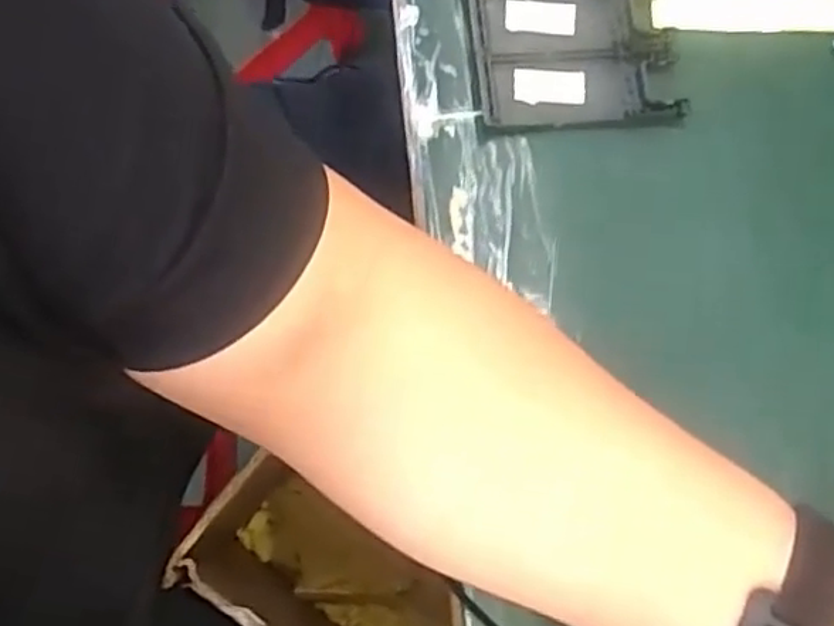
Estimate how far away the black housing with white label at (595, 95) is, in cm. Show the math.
Opposite edges: (481, 111), (687, 104)
Physical size ~ 10.3 cm
Size in pixels = sqrt((687 - 481)**2 + (111 - 104)**2) = 206 px
Focal length ~ 840 px
Distance from the camera = focal length * physical size / size in pixels = 840 * 10.3 / 206 = 42.0 cm
